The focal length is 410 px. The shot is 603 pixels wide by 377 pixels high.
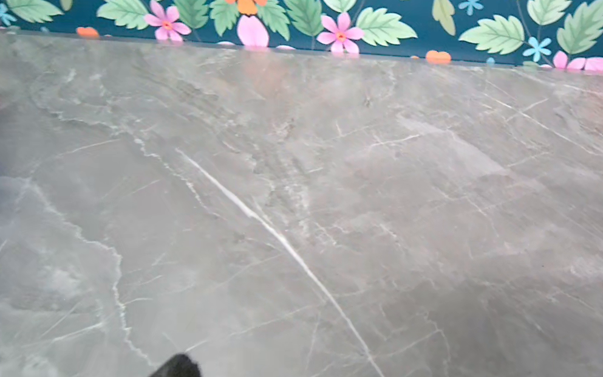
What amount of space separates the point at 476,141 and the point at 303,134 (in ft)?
0.571

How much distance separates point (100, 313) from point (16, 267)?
3.48 inches

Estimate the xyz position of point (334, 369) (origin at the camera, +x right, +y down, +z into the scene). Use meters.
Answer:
(0.024, 0.106, 0.274)

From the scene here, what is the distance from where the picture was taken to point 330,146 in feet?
1.333

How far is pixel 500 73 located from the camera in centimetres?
43.3

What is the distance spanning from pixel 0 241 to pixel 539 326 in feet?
1.383

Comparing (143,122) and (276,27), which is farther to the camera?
(276,27)

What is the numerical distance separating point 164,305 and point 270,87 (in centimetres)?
25.5

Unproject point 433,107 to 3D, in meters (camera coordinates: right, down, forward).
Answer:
(0.145, -0.083, 0.419)

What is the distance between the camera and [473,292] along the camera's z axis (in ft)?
0.924

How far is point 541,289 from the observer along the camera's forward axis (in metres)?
0.272

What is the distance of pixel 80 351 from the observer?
0.320 metres

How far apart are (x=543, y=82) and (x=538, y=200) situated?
0.562ft

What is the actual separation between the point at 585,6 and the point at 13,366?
574 mm

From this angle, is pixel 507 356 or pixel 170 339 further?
pixel 170 339

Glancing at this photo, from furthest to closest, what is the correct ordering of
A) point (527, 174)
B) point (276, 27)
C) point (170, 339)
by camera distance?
point (276, 27) → point (527, 174) → point (170, 339)

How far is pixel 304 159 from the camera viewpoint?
40.0 cm

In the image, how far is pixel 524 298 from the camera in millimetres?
271

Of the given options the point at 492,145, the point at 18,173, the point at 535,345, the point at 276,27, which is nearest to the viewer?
the point at 535,345

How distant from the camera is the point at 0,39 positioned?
653 millimetres

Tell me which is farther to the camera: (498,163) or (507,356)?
(498,163)

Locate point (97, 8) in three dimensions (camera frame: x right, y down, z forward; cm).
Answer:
(-26.9, -23.4, 60.8)

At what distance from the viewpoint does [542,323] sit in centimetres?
25.8
